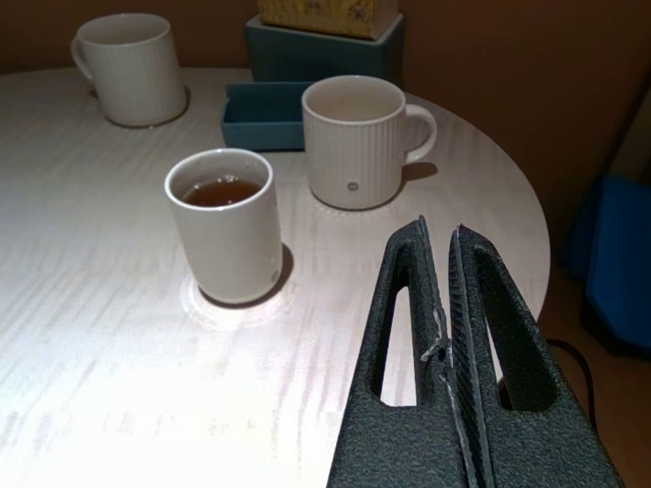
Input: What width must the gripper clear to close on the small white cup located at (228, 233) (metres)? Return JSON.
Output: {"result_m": 0.071}
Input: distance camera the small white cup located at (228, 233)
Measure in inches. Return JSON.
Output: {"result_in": 14.8}
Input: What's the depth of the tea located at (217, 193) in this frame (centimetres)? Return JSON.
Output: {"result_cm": 39.0}
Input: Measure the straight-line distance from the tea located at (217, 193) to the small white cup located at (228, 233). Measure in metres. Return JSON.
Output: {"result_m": 0.036}
